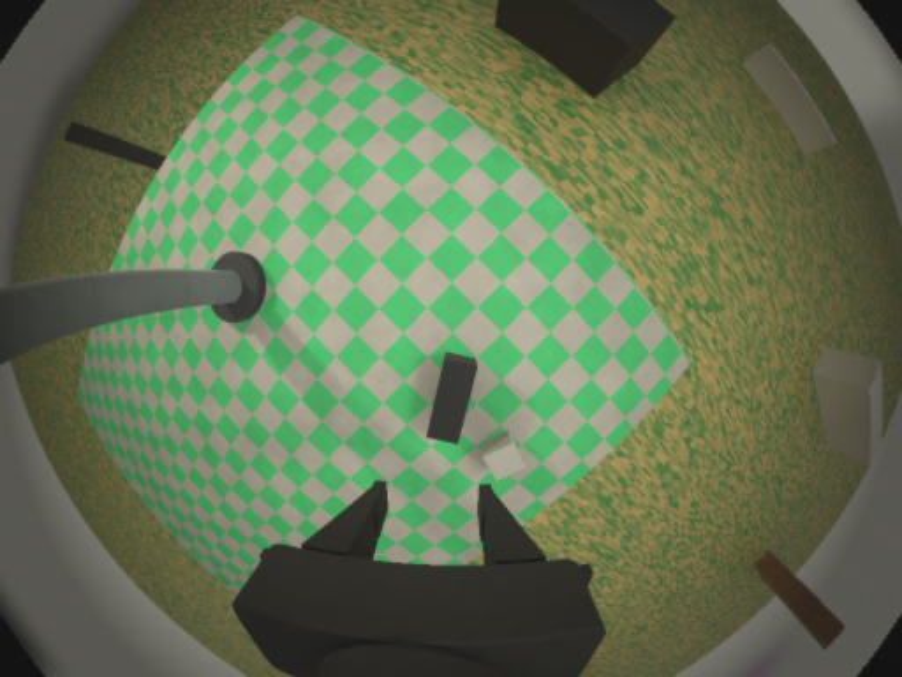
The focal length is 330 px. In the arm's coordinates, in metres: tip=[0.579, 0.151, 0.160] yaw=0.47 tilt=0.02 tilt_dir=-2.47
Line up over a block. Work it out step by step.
Block: at (451, 397)
Going straight down, the gripper lands at: (446, 396)
Offset right in the picture ≈ 0.005 m
Offset up in the picture ≈ 0.000 m
Picture right, in the arm's axes = (cos(yaw), sin(yaw)) = (cos(0.47), sin(0.47)) = (0.892, 0.453)
Picture up, in the arm's axes = (-sin(yaw), cos(yaw)) = (-0.453, 0.892)
Move = offset right × picture right + offset up × picture up = 0.005 × (0.892, 0.453) + 0.000 × (-0.453, 0.892) = (0.004, 0.002) m
Target = tip + move = (0.579, 0.151) + (0.004, 0.002) = (0.583, 0.153) m
Length of the move = √(0.004² + 0.002²) = 0.004 m
Lined up already (within 0.02 m)? 0.004 < 0.02, so yes
